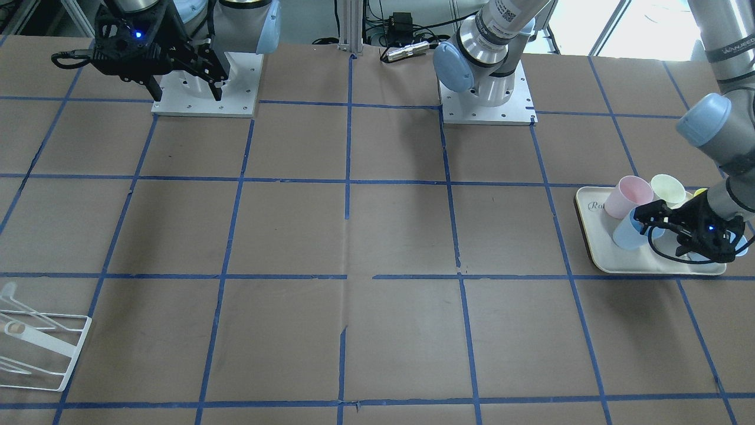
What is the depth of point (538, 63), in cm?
121.3
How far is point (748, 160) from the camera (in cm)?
59.8
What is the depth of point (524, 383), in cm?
76.6
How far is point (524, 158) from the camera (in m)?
1.036
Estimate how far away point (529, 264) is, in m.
0.885
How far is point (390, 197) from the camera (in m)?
0.953
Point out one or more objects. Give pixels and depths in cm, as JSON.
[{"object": "white wire cup rack", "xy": [66, 332], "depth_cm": 77.0}, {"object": "aluminium frame post", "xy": [350, 11], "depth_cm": 108.5}, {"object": "silver metal cylinder connector", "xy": [419, 48], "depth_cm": 119.4}, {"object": "pink plastic cup", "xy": [630, 191], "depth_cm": 93.4}, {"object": "black power adapter", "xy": [402, 22], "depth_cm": 227.3}]
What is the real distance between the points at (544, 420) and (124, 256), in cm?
87.8
